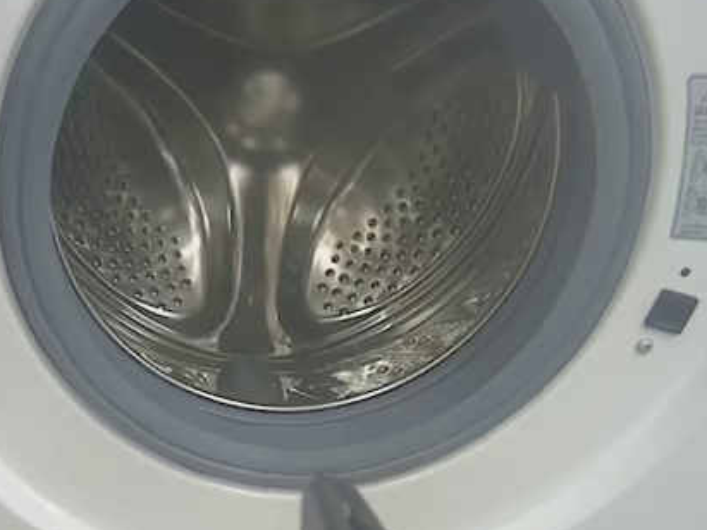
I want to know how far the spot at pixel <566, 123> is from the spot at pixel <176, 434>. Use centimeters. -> about 25.7 centimeters
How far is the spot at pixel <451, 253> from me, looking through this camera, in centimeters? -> about 48.3 centimeters
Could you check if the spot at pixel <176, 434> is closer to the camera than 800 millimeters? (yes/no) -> yes
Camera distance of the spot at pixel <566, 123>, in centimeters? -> about 44.8 centimeters
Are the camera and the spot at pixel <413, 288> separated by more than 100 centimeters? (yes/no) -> no
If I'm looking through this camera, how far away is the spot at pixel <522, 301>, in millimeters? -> about 484 millimeters
